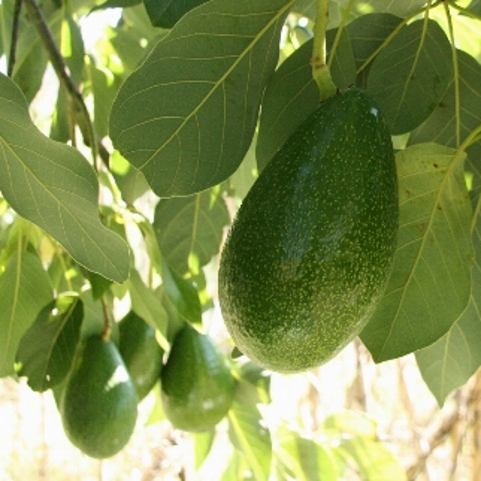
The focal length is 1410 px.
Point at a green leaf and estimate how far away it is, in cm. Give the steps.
Location: (424, 254)
Edge pixels: (407, 353), (444, 147)
Size in pixels = √((444 - 407)² + (353 - 147)²) = 209 px
Physical size ≈ 10.7 cm
Depth = focal length · physical size / size in pixels = 1410 · 10.7 / 209 = 72.2 cm
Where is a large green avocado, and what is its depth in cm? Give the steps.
Location: (314, 239)
Edge pixels: (269, 368), (365, 96)
Size in pixels = √((365 - 269)² + (368 - 96)²) = 288 px
Physical size ≈ 13.2 cm
Depth = focal length · physical size / size in pixels = 1410 · 13.2 / 288 = 64.6 cm
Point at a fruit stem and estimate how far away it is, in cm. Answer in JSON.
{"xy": [324, 12], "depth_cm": 66.2}
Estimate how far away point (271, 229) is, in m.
0.64
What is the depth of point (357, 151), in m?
0.66
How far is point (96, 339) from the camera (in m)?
0.94
